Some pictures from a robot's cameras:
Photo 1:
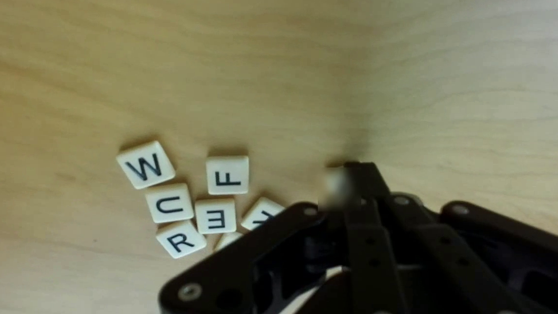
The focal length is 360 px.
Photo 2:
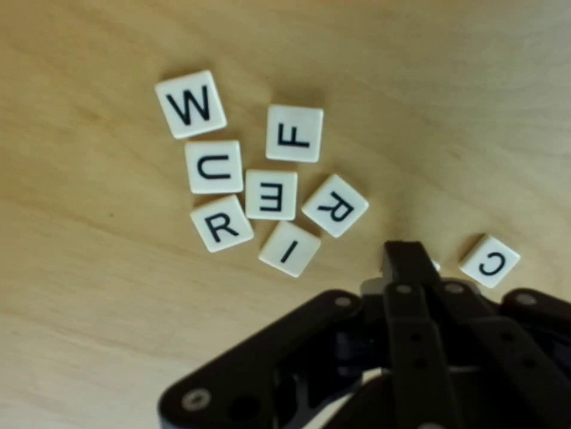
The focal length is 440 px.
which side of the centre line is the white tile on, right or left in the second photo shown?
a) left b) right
a
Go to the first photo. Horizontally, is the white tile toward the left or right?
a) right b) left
b
